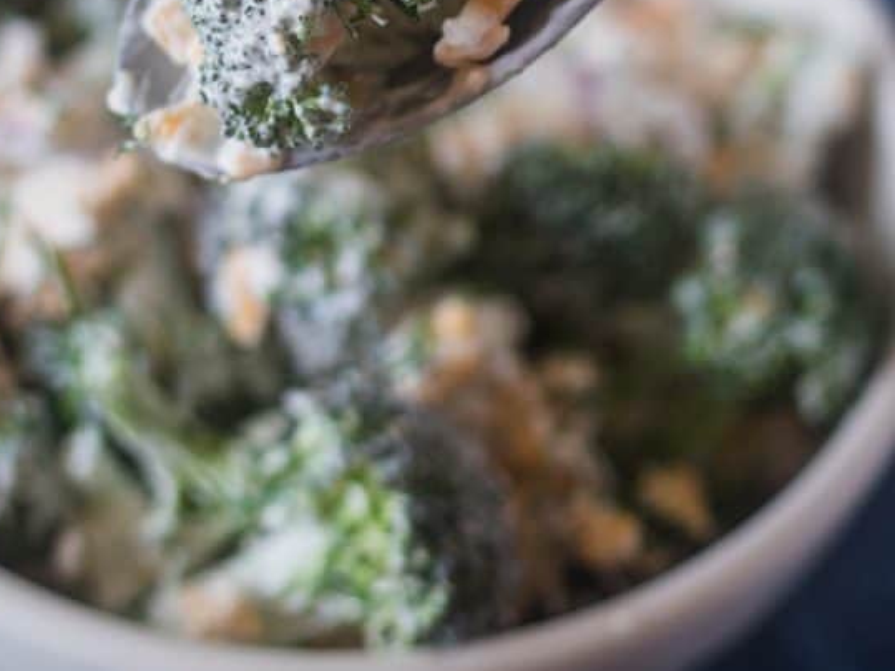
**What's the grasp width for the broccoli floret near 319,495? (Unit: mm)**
About 26 millimeters.

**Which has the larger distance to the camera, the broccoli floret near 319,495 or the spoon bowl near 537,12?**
The broccoli floret.

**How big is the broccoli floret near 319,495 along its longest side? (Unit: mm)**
About 56 millimeters.

